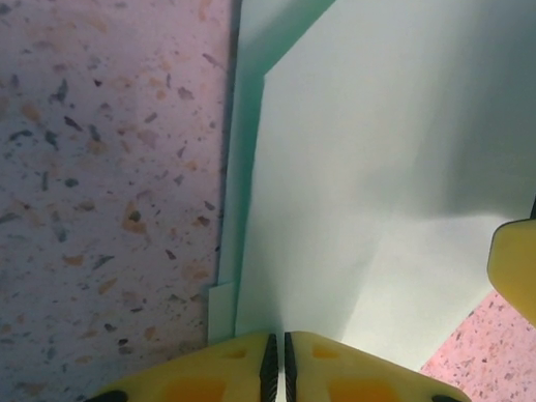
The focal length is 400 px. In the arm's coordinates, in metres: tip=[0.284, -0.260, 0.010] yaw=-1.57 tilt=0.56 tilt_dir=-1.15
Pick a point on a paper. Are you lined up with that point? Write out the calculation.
Paper: pixel (408, 109)
Spot straight below the gripper: (277, 348)
Gap right in the image ≈ 0.035 m
Gap up in the image ≈ 0.054 m
Image right, in the arm's axes = (cos(yaw), sin(yaw)) = (cos(-1.57), sin(-1.57)) = (0.001, -1.000)
Image up, in the arm's axes = (-sin(yaw), cos(yaw)) = (1.000, 0.001)
Move = gap right × image right + gap up × image up = 0.035 × (0.001, -1.000) + 0.054 × (1.000, 0.001) = (0.054, -0.035) m
Target = tip + move = (0.284, -0.260) + (0.054, -0.035) = (0.338, -0.295) m
Length of the move = √(0.054² + (-0.035)²) = 0.064 m
Lined up (within 0.02 m)? 0.064 ≥ 0.02, so no
